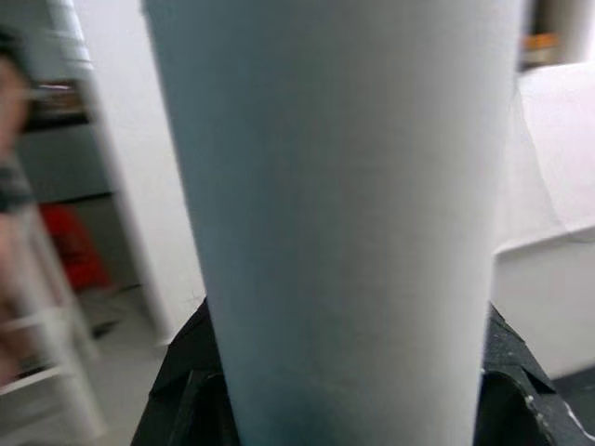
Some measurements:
How much distance separates the camera from the spot at x=311, y=314, in cm? Answer in a sentence.
Answer:
Looking through the camera, the spot at x=311, y=314 is about 5.1 cm away.
How much distance separates the camera from the spot at x=301, y=154, in cm? Answer in a sentence.
Answer:
Looking through the camera, the spot at x=301, y=154 is about 4.4 cm away.
How much distance separates the camera from the leg at x=344, y=215, in cm? Answer in a sentence.
Answer:
Looking through the camera, the leg at x=344, y=215 is about 4.6 cm away.
How much distance separates the camera from the spot at x=393, y=286, in cm? Answer in a sentence.
Answer:
Looking through the camera, the spot at x=393, y=286 is about 5.0 cm away.
How much distance separates the camera from the spot at x=440, y=243, in cm? Answer in a sentence.
Answer:
Looking through the camera, the spot at x=440, y=243 is about 4.9 cm away.
How much distance separates the camera from the spot at x=168, y=377, in cm? Answer in a sentence.
Answer:
Looking through the camera, the spot at x=168, y=377 is about 6.4 cm away.
what depth is the spot at x=220, y=159 at
Give it in cm. Answer in a sentence.
Answer:
Measured from the camera, the spot at x=220, y=159 is 4.8 cm away.
